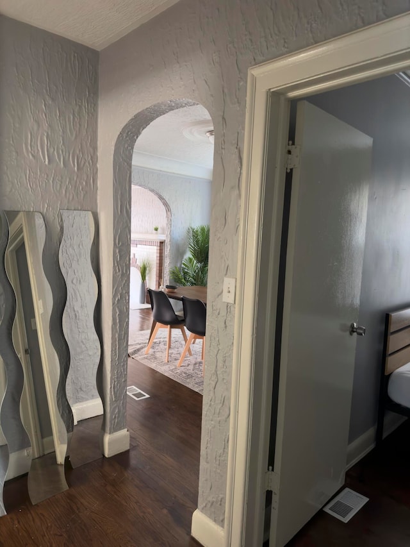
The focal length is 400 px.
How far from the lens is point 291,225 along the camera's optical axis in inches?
64.5

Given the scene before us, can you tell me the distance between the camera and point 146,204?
792 centimetres

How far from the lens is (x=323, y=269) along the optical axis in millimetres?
1843

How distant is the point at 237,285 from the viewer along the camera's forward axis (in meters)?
1.60

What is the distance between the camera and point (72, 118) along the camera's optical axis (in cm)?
231

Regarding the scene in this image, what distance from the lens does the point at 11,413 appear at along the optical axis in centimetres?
223

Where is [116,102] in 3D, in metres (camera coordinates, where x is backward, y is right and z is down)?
(-2.27, -0.51, -0.98)

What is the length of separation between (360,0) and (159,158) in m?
5.19

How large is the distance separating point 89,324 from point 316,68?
1.86 m

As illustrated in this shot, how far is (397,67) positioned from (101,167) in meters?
1.74

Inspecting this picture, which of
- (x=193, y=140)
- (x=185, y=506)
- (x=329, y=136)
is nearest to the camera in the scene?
(x=329, y=136)

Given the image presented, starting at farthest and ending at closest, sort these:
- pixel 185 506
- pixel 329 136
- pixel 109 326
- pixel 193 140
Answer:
pixel 193 140 > pixel 109 326 > pixel 185 506 > pixel 329 136

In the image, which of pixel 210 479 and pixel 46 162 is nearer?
pixel 210 479

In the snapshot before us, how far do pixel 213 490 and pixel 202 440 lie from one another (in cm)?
22

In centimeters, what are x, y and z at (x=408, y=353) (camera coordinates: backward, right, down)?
(-288, 148, 58)

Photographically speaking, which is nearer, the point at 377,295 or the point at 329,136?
the point at 329,136

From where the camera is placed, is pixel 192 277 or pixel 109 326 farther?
pixel 192 277

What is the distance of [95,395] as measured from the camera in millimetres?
2496

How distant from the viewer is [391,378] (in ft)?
8.66

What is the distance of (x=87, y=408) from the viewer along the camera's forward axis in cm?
248

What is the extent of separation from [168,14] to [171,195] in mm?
4752

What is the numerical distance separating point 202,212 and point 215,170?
18.1 ft

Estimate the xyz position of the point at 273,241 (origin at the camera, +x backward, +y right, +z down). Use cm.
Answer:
(-157, 27, -13)
